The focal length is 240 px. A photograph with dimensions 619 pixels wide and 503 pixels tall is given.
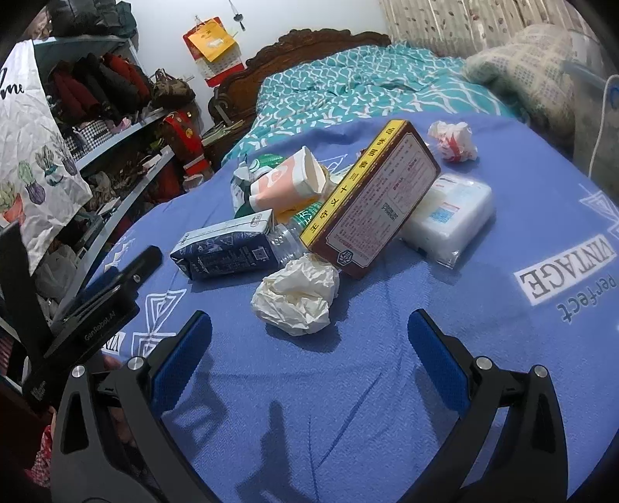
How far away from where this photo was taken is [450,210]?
0.569 feet

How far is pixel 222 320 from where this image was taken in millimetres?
216

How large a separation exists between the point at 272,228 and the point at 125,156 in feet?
5.568

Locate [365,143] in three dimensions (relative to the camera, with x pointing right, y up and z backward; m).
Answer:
(0.112, 0.212, -0.436)

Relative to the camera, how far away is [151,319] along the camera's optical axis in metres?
0.251

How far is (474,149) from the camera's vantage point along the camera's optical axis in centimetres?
26.3

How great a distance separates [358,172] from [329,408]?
16.4cm

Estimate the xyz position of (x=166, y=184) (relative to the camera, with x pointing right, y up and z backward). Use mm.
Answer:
(-1137, 516, -1614)

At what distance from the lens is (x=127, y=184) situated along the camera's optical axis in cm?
104.1

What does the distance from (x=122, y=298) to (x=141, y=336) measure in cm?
18.8

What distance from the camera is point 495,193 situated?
21.4 centimetres

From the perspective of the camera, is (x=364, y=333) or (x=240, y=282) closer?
(x=364, y=333)

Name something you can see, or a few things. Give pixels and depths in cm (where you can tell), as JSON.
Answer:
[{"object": "crumpled white tissue", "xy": [296, 298], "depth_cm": 16.2}, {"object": "pink paper cup", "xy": [288, 184], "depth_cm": 25.1}, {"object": "teal cover", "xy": [348, 89]}, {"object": "blue tablecloth", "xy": [387, 387], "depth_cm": 13.0}, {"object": "clear plastic bottle", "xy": [288, 240]}, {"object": "white tissue pack", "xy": [449, 215], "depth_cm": 17.1}]

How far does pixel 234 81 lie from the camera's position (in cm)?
165.5

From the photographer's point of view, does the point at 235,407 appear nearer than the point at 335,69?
Yes

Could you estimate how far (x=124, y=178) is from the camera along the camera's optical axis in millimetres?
1062

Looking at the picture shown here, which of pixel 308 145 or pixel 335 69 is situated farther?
pixel 335 69

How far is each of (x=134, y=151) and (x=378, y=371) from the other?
1936 millimetres
